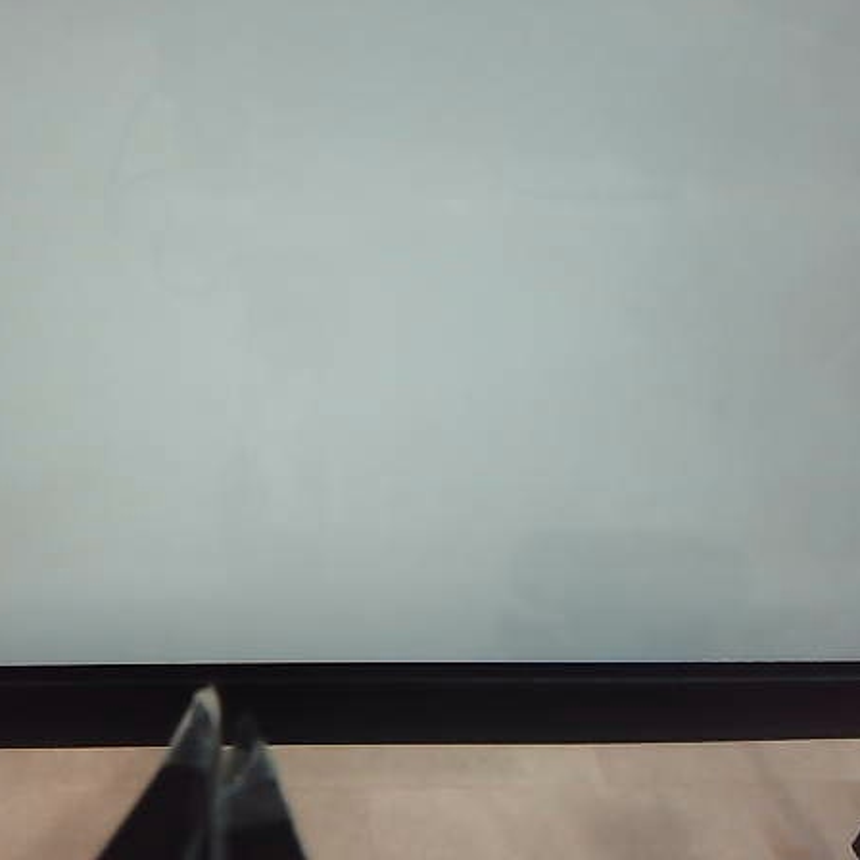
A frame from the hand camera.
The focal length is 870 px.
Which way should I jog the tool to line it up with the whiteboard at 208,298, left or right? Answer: Left.
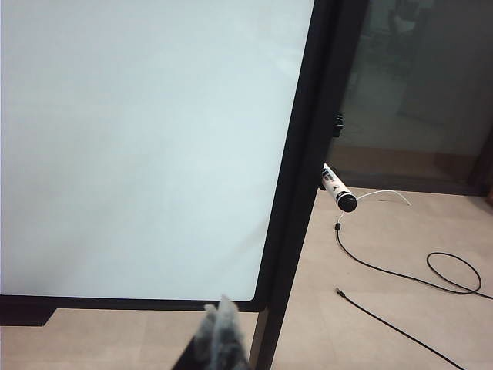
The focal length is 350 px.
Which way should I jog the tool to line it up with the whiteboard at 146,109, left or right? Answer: Left.
